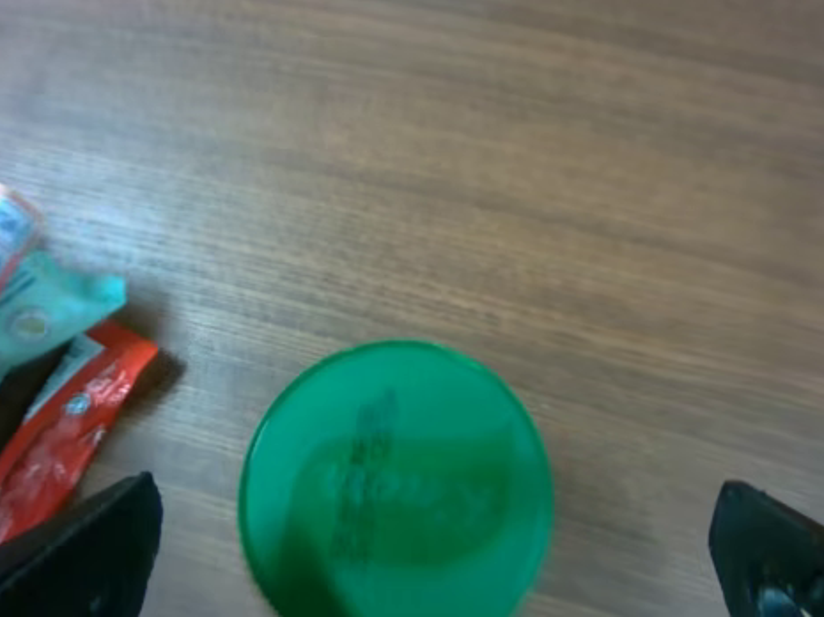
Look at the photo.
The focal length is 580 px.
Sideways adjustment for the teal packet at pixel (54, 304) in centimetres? 13.0 centimeters left.
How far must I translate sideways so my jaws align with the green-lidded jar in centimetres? 0.8 centimeters left.
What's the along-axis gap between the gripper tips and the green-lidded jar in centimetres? 1.8 centimeters.
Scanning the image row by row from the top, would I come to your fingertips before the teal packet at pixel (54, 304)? No.
